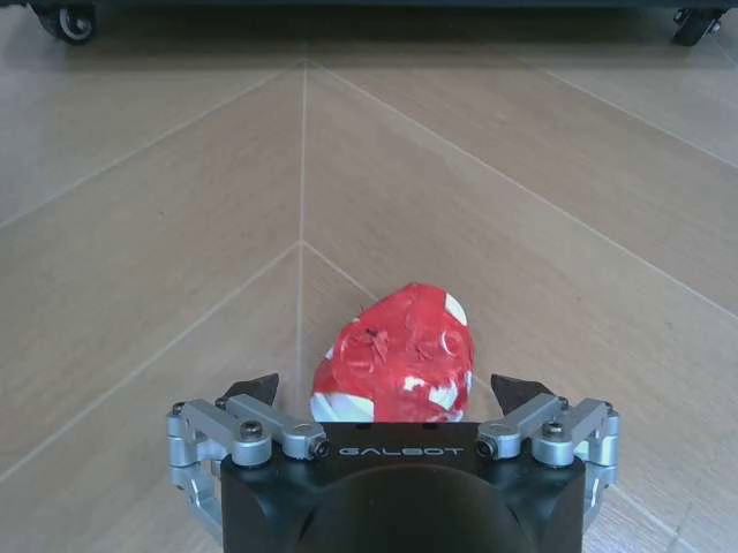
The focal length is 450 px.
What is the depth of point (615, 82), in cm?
39.5
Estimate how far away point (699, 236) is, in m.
0.30
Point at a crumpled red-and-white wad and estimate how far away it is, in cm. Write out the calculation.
Location: (399, 351)
Opposite edges: (326, 353), (474, 353)
Size in the image = 474 - 326 = 148 px
Physical size ≈ 7.1 cm
Depth = focal length · physical size / size in the image = 450 · 7.1 / 148 = 21.6 cm
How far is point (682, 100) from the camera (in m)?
0.39
